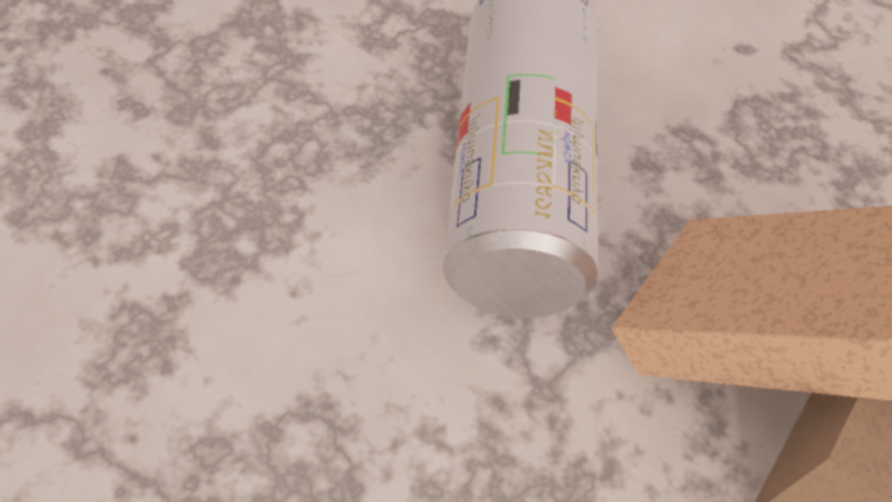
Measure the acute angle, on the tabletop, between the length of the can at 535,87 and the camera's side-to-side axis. 85 degrees
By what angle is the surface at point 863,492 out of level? 89 degrees
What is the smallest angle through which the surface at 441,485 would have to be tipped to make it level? 0 degrees
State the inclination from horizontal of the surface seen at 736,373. 90 degrees
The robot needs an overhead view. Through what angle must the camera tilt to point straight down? 34 degrees
